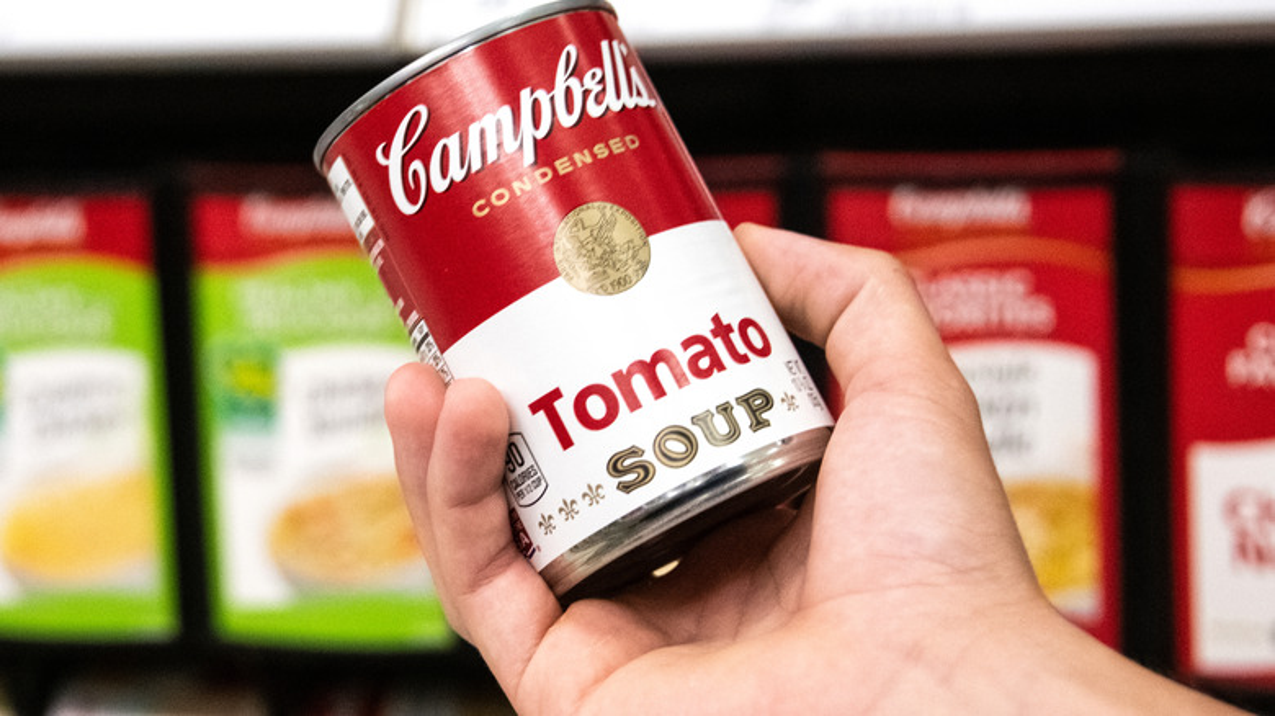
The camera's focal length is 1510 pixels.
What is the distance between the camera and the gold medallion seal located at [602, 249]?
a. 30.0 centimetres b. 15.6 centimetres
a. 30.0 centimetres
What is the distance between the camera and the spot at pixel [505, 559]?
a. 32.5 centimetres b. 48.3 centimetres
a. 32.5 centimetres
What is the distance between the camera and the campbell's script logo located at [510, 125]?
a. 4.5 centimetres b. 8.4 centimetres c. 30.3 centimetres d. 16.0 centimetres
c. 30.3 centimetres
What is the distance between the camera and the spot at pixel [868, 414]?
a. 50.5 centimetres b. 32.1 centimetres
b. 32.1 centimetres
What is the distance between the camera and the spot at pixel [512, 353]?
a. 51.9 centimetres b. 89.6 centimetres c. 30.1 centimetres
c. 30.1 centimetres
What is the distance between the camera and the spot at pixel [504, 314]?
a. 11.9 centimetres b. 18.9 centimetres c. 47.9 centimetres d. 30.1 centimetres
d. 30.1 centimetres
